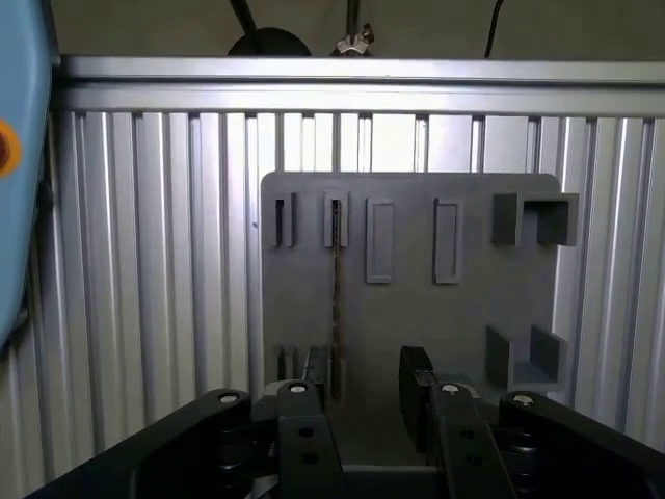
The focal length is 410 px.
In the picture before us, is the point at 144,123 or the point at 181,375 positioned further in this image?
the point at 181,375

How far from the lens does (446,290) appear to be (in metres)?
0.287

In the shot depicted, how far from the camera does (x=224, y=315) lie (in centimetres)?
29.9

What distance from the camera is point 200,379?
0.998ft

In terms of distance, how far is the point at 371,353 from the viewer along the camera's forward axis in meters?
0.294

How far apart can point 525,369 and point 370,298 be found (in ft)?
0.379

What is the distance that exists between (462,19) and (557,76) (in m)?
0.863

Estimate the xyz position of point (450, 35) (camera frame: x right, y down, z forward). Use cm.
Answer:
(28.7, -53.4, 99.8)

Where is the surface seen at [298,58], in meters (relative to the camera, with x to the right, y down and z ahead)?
(-0.023, -0.132, 0.277)

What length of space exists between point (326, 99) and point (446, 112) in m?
0.083

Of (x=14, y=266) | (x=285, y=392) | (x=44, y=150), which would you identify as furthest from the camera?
(x=44, y=150)

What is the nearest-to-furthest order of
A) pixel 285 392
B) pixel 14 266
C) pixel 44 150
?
pixel 285 392 < pixel 14 266 < pixel 44 150

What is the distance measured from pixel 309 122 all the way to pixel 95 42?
1.014m

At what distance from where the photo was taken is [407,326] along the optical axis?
29.1 centimetres

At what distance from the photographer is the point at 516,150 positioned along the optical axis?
28.4 cm

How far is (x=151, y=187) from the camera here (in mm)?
289

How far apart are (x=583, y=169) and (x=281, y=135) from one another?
0.701ft

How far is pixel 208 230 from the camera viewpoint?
293 millimetres

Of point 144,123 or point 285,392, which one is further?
point 144,123

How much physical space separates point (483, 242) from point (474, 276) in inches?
0.94

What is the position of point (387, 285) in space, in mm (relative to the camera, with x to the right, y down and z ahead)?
(38, 22, 287)

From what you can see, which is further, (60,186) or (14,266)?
(60,186)

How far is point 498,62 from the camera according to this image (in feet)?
0.912
